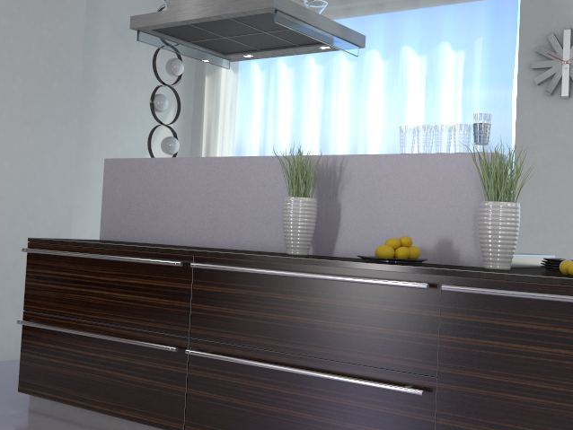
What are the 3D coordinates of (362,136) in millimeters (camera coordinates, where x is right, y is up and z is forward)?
(649, 670, 6828)

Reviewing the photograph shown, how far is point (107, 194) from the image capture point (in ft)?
14.1

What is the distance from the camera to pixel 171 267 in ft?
11.1

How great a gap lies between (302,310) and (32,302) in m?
1.58

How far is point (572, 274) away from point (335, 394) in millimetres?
924

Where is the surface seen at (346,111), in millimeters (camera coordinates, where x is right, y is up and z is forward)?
(515, 893, 6876)

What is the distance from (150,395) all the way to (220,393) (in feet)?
1.27

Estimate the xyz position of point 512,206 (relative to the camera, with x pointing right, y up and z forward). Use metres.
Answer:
(0.82, 0.03, 2.91)

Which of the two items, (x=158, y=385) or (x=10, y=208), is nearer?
(x=158, y=385)

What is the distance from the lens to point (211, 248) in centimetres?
380

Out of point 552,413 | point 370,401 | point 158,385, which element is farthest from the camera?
point 158,385

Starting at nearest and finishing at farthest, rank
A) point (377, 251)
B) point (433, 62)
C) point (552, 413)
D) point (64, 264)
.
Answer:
1. point (552, 413)
2. point (377, 251)
3. point (64, 264)
4. point (433, 62)

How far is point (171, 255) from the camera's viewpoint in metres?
3.39

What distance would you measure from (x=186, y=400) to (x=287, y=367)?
575 millimetres

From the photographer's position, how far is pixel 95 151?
6972mm

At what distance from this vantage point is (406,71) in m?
6.64

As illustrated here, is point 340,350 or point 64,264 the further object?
point 64,264

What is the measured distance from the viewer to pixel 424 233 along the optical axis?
10.7 ft

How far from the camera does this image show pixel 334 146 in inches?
275

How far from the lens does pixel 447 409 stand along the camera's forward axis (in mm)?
2662

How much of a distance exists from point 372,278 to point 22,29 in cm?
356

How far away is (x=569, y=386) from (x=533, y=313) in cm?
24

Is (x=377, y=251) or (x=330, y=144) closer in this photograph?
(x=377, y=251)
